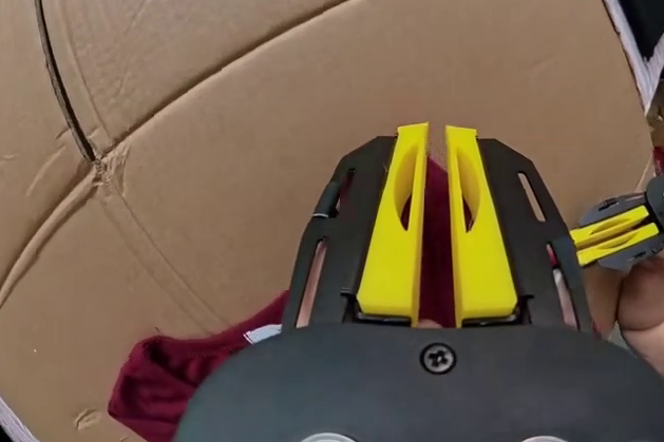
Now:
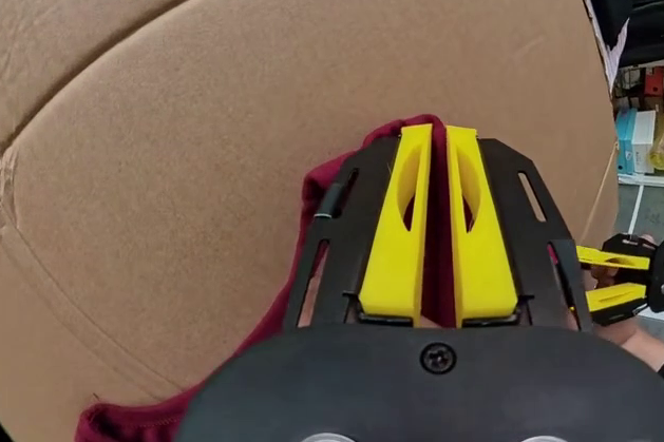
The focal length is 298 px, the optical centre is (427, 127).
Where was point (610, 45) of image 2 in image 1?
[647, 57]
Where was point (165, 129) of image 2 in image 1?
[246, 134]
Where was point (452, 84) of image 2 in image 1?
[467, 102]
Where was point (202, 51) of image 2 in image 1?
[271, 82]
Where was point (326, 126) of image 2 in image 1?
[361, 134]
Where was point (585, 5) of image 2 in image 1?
[612, 20]
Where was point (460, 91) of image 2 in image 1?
[475, 107]
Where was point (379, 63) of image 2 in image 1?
[402, 88]
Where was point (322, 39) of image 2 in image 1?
[358, 71]
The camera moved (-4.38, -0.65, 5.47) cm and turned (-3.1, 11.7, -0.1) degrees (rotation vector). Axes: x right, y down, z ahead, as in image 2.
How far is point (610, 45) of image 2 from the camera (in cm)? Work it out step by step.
In image 1: (647, 57)
Lens distortion: too large to triangulate
Estimated depth ≈ 64.1 cm
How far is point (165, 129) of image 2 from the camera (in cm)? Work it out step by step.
In image 1: (246, 134)
Lens distortion: too large to triangulate
Estimated depth ≈ 11.6 cm
